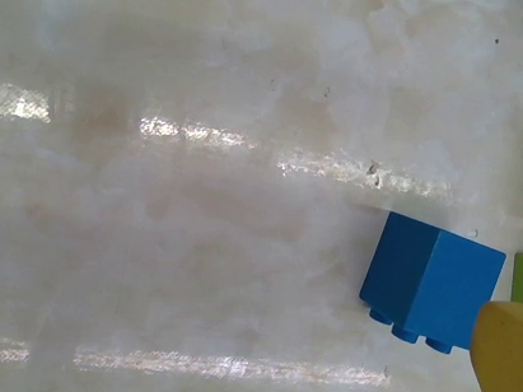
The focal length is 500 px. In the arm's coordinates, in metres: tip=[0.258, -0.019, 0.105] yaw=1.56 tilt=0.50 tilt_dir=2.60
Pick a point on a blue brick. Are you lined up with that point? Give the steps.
Blue brick: at (432, 280)
Going straight down, the gripper lands at: (155, 226)
Offset right in the picture ≈ 0.094 m
Offset up in the picture ≈ -0.017 m
Picture right, in the arm's axes = (cos(yaw), sin(yaw)) = (cos(1.56), sin(1.56)) = (0.011, 1.000)
Picture up, in the arm's axes = (-sin(yaw), cos(yaw)) = (-1.000, 0.011)
Move = offset right · picture right + offset up · picture up = 0.094 · (0.011, 1.000) + (-0.017) · (-1.000, 0.011) = (0.018, 0.094) m
Goal = tip + move = (0.258, -0.019) + (0.018, 0.094) = (0.276, 0.075) m
Distance to move = √(0.018² + 0.094²) = 0.096 m
Lined up (within 0.02 m)? 0.096 ≥ 0.02, so no
